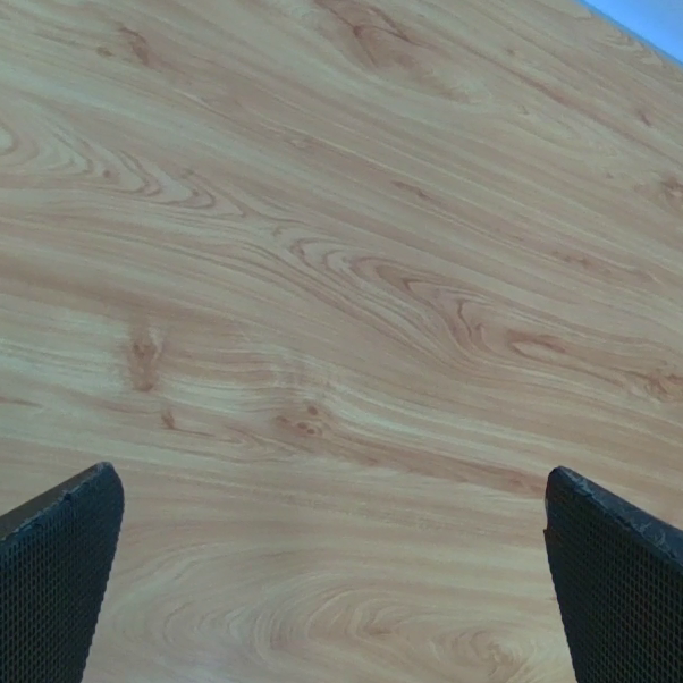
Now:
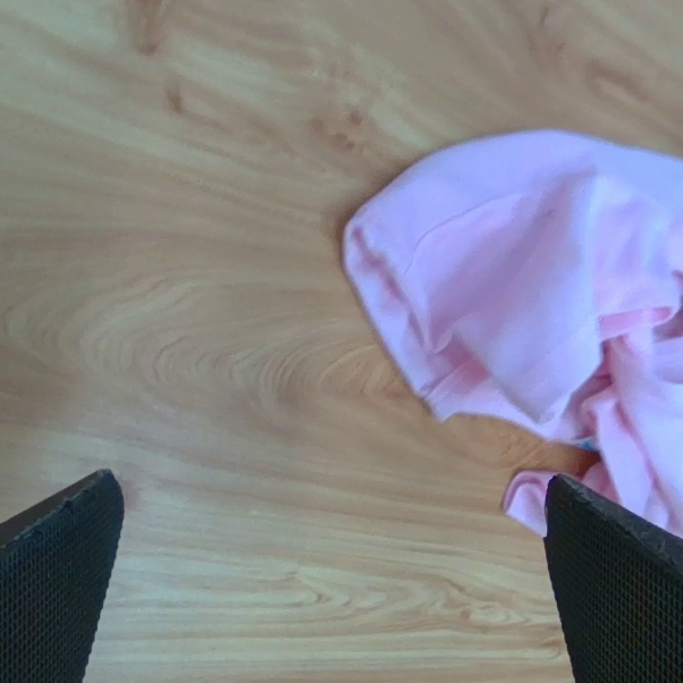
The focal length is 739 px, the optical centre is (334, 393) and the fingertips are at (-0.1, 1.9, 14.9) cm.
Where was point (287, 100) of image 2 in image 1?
[256, 406]
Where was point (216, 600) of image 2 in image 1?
out of view
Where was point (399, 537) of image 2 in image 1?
out of view
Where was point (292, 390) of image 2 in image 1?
[283, 638]
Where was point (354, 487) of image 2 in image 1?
out of view
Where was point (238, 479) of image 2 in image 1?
out of view
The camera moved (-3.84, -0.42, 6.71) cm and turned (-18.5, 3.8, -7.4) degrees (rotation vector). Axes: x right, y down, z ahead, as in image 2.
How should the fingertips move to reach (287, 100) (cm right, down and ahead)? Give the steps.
Same point in image 1: (256, 406)
Lens distortion: small
Without the rotation = (256, 406) rotated by (18.5, -3.8, 7.4) degrees = (215, 145)
Parallax in x = 215 - 287 = -72 px
Pixels from centre = 215 - 334 = -119 px
Depth = (focal length × move right - pixels from centre × move ahead) / parallax = (739 × (-3.84) - (-119) × 6.71) / (-72) = (-2837.76 - (-798.49)) / (-72) = -2039.27 / (-72) = 28.3 cm
Right of the camera = (x - centre x) × depth / focal length = (287 - 334) × 28.3 / 739 = -1.8 cm
Down from the camera = (y - centre y) × depth / focal length = (100 - 393) × 28.3 / 739 = -11.2 cm
From the fingertips = (right, down, depth) - fingertips = (-1.8, -11.2, 28.3) - (-0.1, 1.9, 14.9) = (-1.7, -13.1, 13.4) cm
Between the fingers? no
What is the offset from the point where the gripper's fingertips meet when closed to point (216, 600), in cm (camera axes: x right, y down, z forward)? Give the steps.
Same point in image 1: out of view, so can't triangulate
Depth by eye ≈ 28.6 cm
Right of the camera = (x - centre x) × depth / focal length = (216 - 334) × 28.6 / 739 = -4.6 cm
Down from the camera = (y - centre y) × depth / focal length = (600 - 393) × 28.6 / 739 = 8.0 cm
From the fingertips = (right, down, depth) - fingertips = (-4.6, 8.0, 28.6) - (-0.1, 1.9, 14.9) = (-4.5, 6.1, 13.7) cm
Between the fingers? no
